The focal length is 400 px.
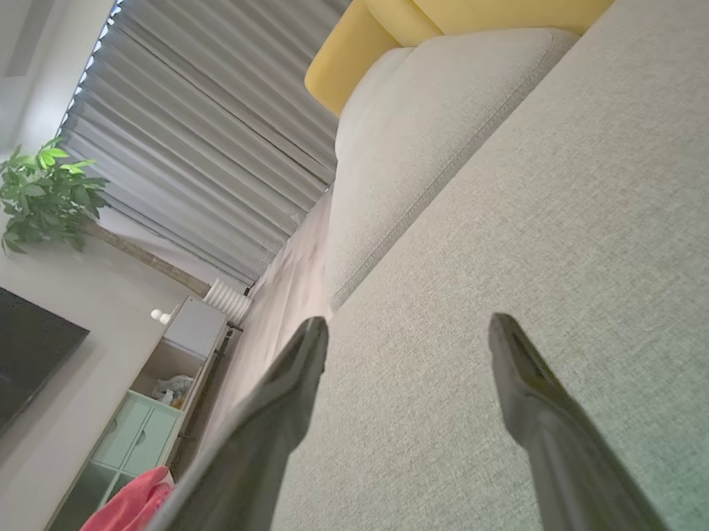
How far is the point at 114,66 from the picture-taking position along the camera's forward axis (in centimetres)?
341.1

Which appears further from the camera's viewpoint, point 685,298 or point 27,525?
point 27,525

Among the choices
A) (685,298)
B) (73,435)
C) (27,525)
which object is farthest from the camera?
(73,435)

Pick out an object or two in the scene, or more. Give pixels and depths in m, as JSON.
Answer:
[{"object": "potted plant", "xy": [42, 195], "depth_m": 2.890}, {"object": "low cabinet", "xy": [151, 410], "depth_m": 2.269}]

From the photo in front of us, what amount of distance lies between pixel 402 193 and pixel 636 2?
0.362 m

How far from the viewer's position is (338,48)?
2.548 m

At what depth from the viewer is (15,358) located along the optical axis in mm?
2320

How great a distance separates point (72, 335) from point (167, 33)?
2.327 meters

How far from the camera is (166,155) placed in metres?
3.696

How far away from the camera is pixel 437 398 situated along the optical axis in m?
0.214

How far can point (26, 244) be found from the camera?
303.3cm

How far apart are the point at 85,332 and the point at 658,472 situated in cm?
318.1

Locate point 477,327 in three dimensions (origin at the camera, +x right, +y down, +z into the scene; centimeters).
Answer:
(7.0, 3.5, 21.9)

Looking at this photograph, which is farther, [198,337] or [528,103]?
[198,337]

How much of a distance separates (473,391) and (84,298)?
3415 mm

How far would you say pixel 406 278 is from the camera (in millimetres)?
336

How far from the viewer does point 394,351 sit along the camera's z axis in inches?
10.99

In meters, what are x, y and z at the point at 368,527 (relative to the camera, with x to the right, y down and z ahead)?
(0.007, 0.142, 0.206)
